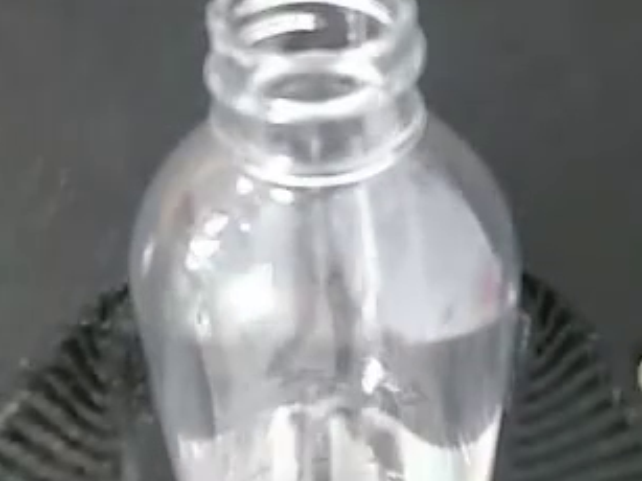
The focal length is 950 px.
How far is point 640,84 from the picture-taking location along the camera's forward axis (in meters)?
0.182

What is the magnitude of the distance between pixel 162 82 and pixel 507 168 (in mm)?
70

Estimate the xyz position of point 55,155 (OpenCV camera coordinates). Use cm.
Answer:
(-5.3, -1.7, 19.0)

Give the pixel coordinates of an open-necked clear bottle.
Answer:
(316, 295)

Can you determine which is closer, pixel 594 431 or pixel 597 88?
pixel 594 431

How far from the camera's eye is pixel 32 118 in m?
0.186

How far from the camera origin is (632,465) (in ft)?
0.317

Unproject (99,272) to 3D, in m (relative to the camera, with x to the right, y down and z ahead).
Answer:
(-0.046, 0.007, 0.200)

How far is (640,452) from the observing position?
9.8cm

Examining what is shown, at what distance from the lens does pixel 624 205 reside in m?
0.192

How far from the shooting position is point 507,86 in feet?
0.596

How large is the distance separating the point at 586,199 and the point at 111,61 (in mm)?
98

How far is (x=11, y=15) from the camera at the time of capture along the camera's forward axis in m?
0.178

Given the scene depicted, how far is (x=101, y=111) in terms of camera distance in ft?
0.609

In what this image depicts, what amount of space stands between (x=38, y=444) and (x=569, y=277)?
0.415ft

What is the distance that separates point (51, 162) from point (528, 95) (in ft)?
0.312
